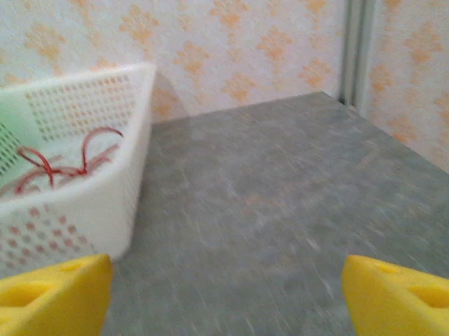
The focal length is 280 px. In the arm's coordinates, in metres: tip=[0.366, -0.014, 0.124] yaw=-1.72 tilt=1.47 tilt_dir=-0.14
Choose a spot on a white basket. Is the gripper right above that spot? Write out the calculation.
White basket: pixel (77, 220)
Spot straight below the gripper: below the picture
Offset right in the picture ≈ -0.109 m
Offset up in the picture ≈ 0.078 m
Picture right, in the arm's axes = (cos(yaw), sin(yaw)) = (cos(-1.72), sin(-1.72)) = (-0.149, -0.989)
Picture up, in the arm's axes = (-sin(yaw), cos(yaw)) = (0.989, -0.149)
Move = offset right * picture right + offset up * picture up = -0.109 * (-0.149, -0.989) + 0.078 * (0.989, -0.149) = (0.093, 0.096) m
Target = tip + move = (0.366, -0.014) + (0.093, 0.096) = (0.459, 0.082) m
Length of the move = sqrt(0.093^2 + 0.096^2) = 0.134 m
Lined up (within 0.02 m)? 0.134 >= 0.02, so no
